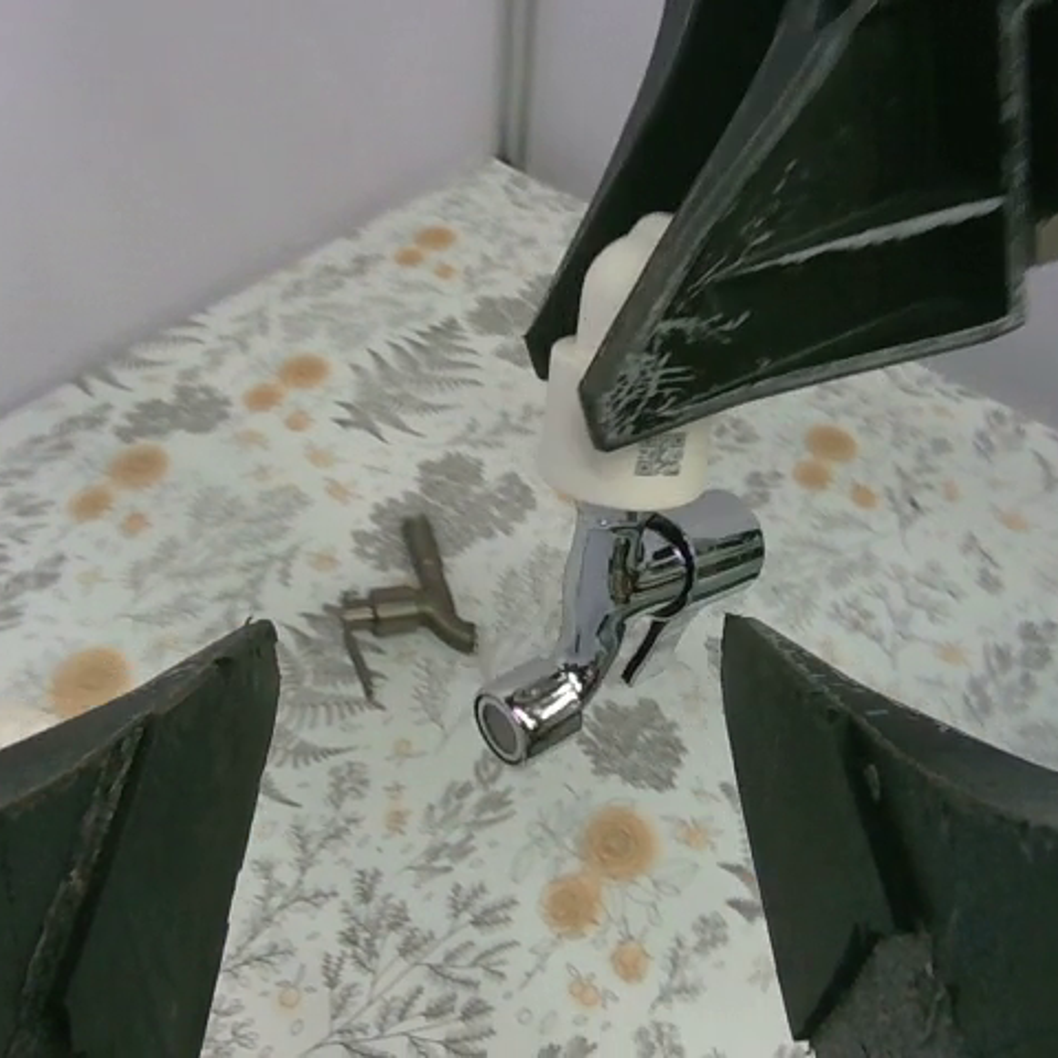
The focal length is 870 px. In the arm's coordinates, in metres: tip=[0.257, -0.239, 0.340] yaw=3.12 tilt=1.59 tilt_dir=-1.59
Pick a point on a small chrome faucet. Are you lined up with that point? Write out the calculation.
Small chrome faucet: at (624, 600)
Spot straight below the gripper: (488, 1044)
Offset right in the image ≈ 0.029 m
Offset up in the image ≈ 0.039 m
Image right, in the arm's axes = (cos(yaw), sin(yaw)) = (cos(3.12), sin(3.12)) = (-1.000, 0.022)
Image up, in the arm's axes = (-sin(yaw), cos(yaw)) = (-0.022, -1.000)
Move = offset right × image right + offset up × image up = 0.029 × (-1.000, 0.022) + 0.039 × (-0.022, -1.000) = (-0.030, -0.038) m
Target = tip + move = (0.257, -0.239) + (-0.030, -0.038) = (0.227, -0.277) m
Length of the move = √((-0.030)² + (-0.038)²) = 0.048 m
Lined up (within 0.02 m)? 0.048 ≥ 0.02, so no
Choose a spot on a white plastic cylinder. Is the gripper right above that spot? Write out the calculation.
White plastic cylinder: at (567, 446)
Spot straight below the gripper: (488, 1044)
Offset right in the image ≈ 0.014 m
Offset up in the image ≈ 0.050 m
Image right, in the arm's axes = (cos(yaw), sin(yaw)) = (cos(3.12), sin(3.12)) = (-1.000, 0.022)
Image up, in the arm's axes = (-sin(yaw), cos(yaw)) = (-0.022, -1.000)
Move = offset right × image right + offset up × image up = 0.014 × (-1.000, 0.022) + 0.050 × (-0.022, -1.000) = (-0.015, -0.050) m
Target = tip + move = (0.257, -0.239) + (-0.015, -0.050) = (0.242, -0.289) m
Length of the move = √((-0.015)² + (-0.050)²) = 0.052 m
Lined up (within 0.02 m)? 0.052 ≥ 0.02, so no
